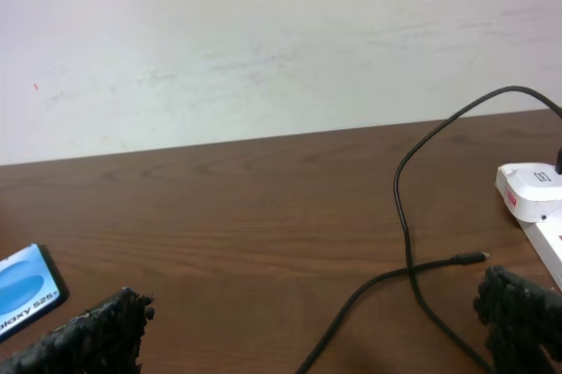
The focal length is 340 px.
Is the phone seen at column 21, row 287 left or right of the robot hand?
left

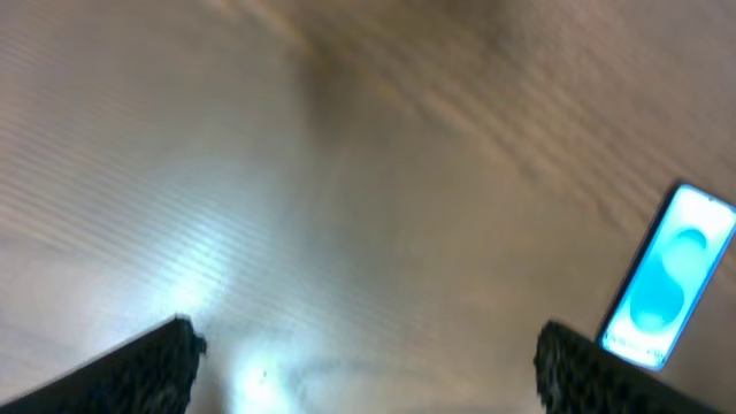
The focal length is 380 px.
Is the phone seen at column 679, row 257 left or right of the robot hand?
right

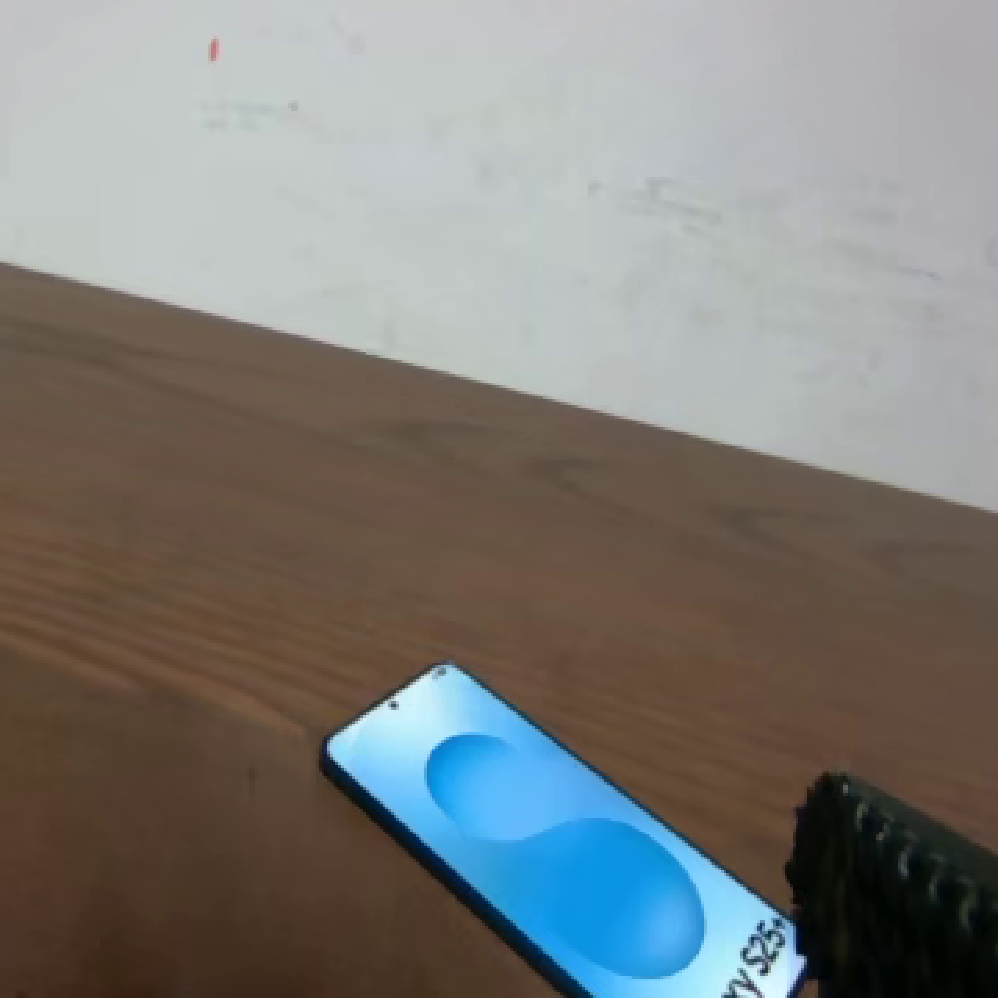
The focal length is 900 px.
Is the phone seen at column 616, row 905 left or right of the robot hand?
right

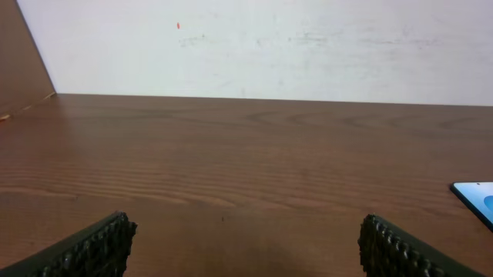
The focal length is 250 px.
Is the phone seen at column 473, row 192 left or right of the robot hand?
right

